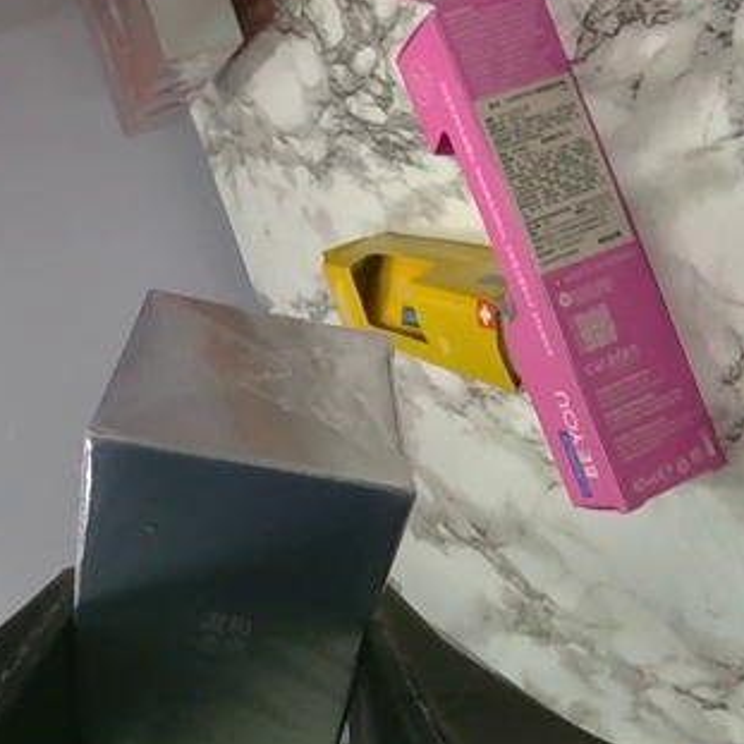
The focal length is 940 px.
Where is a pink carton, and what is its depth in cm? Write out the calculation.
Location: (596, 350)
Endpoints: (500, 255), (625, 207)
Apparent span = √((625 − 500)² + (255 − 207)²) = 134 px
True span ≈ 3.9 cm
Depth = focal length × true span ÷ apparent span = 940 × 3.9 ÷ 134 = 27.4 cm
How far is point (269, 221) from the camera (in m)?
0.617
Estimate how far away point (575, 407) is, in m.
0.281
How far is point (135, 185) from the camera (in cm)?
72.4
